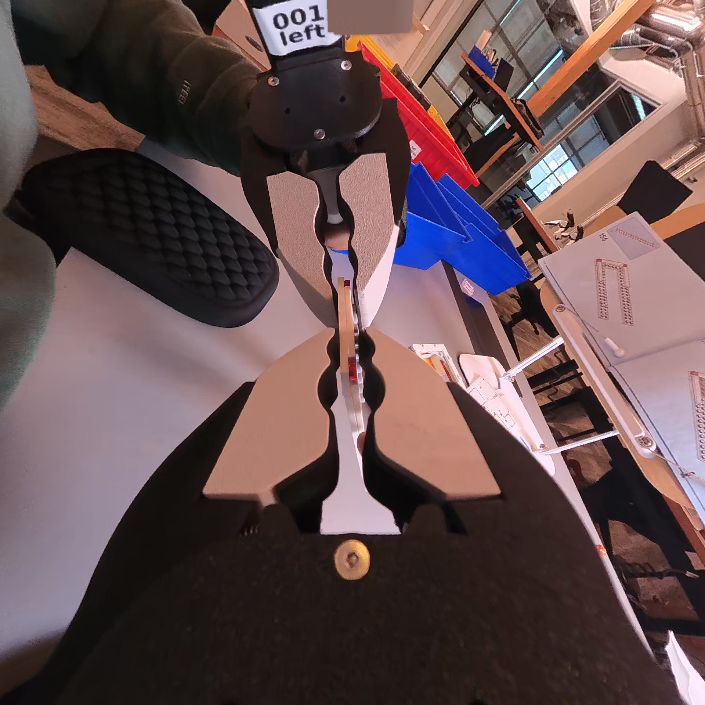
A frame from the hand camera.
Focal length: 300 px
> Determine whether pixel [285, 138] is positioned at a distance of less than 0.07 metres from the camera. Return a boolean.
false
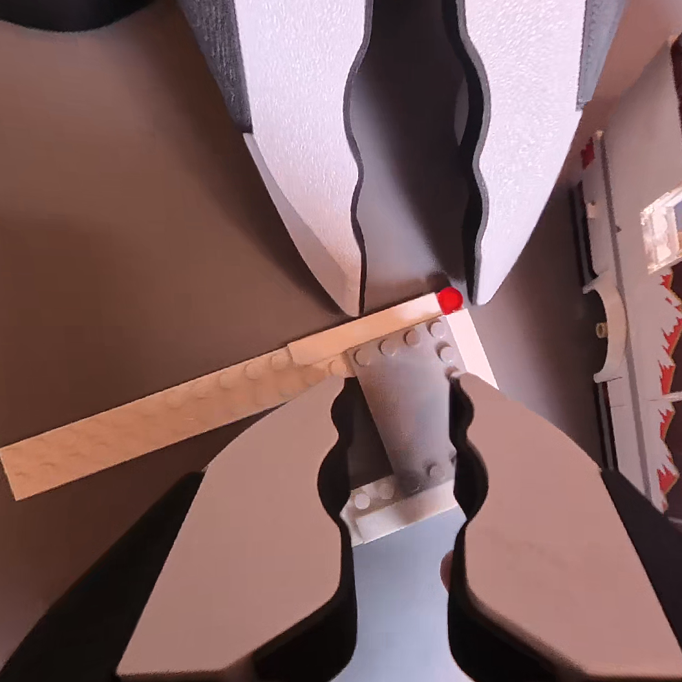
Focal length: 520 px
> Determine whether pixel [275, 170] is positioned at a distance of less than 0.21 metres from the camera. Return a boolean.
true
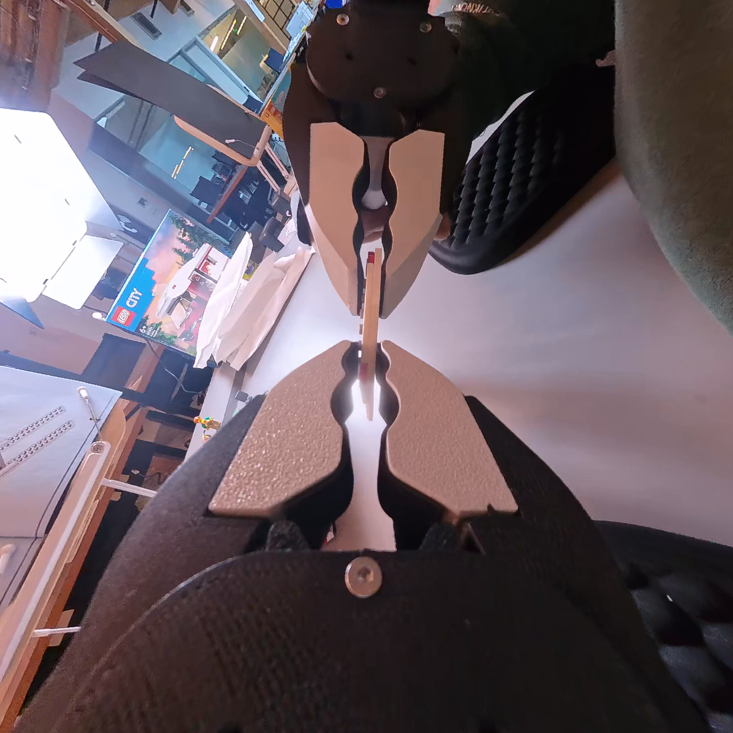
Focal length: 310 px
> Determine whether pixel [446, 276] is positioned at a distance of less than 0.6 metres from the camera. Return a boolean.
true
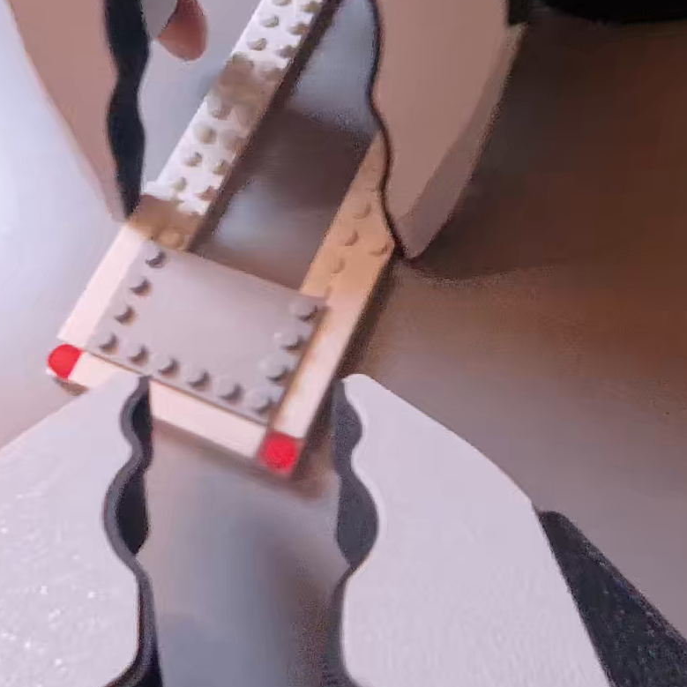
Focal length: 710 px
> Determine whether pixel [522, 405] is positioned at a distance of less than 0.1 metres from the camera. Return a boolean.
false
